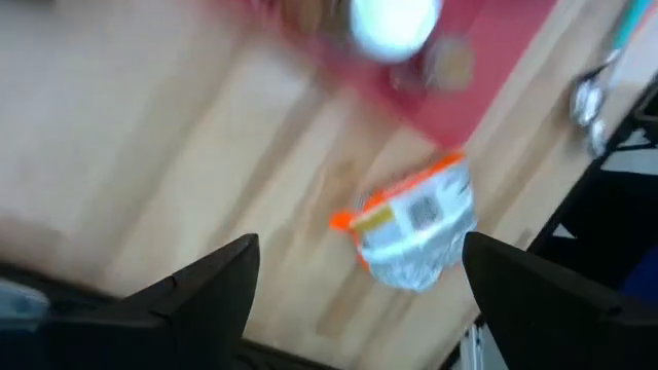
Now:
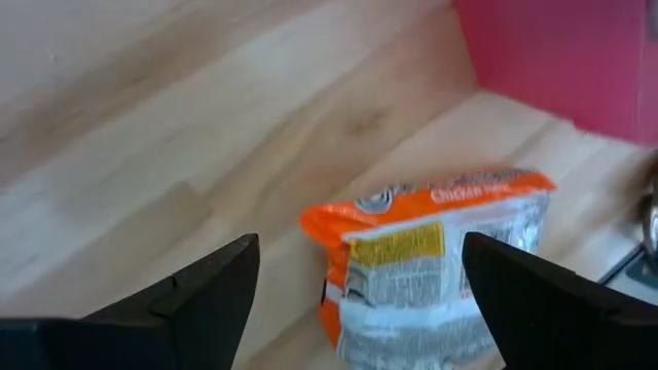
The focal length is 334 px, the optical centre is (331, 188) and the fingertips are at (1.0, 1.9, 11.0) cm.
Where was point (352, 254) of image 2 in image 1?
[356, 230]
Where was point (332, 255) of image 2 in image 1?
[352, 234]
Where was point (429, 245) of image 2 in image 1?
[390, 215]
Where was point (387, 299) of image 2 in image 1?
[378, 245]
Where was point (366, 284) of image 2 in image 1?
[366, 241]
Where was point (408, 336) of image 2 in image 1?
[396, 257]
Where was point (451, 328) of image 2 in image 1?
[416, 248]
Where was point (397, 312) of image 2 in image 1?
[385, 249]
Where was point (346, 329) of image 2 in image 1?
[369, 263]
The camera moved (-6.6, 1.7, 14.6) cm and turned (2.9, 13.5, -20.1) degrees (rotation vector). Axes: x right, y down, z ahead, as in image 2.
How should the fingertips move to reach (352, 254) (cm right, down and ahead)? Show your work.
Match in image 1: (356, 230)
Lens distortion: small
With the camera's turn undone = (356, 230) rotated by (-2.9, -13.5, 20.1) degrees = (259, 240)
Disparity in x = 259 − 352 = -93 px
Pixels from centre = 259 − 331 = -72 px
Depth = (focal length × move right − pixels from centre × move ahead) ÷ disparity = (334 × (-6.6) − (-72) × 14.6) ÷ (-93) = (-2204.4 − (-1051.2)) ÷ (-93) = -1153.2 ÷ (-93) = 12.4 cm
Right of the camera = (x − centre x) × depth ÷ focal length = (352 − 331) × 12.4 ÷ 334 = 0.8 cm
Down from the camera = (y − centre y) × depth ÷ focal length = (254 − 188) × 12.4 ÷ 334 = 2.5 cm
From the fingertips = (right, down, depth) − fingertips = (0.8, 2.5, 12.4) − (1.0, 1.9, 11.0) = (-0.2, 0.6, 1.4) cm
Is that point where the fingertips would close? maybe
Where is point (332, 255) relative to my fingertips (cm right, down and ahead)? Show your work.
Match in image 1: (352, 234)
Lens distortion: small
With the camera's turn undone = (352, 234) rotated by (-2.9, -13.5, 20.1) degrees = (253, 243)
Disparity in x = 253 − 332 = -79 px
Pixels from centre = 253 − 331 = -78 px
Depth = (focal length × move right − pixels from centre × move ahead) ÷ disparity = (334 × (-6.6) − (-78) × 14.6) ÷ (-79) = (-2204.4 − (-1138.8)) ÷ (-79) = -1065.6 ÷ (-79) = 13.5 cm
Right of the camera = (x − centre x) × depth ÷ focal length = (332 − 331) × 13.5 ÷ 334 = 0.0 cm
Down from the camera = (y − centre y) × depth ÷ focal length = (255 − 188) × 13.5 ÷ 334 = 2.7 cm
From the fingertips = (right, down, depth) − fingertips = (0.0, 2.7, 13.5) − (1.0, 1.9, 11.0) = (-1.0, 0.8, 2.5) cm
Is that point where the fingertips would close? no
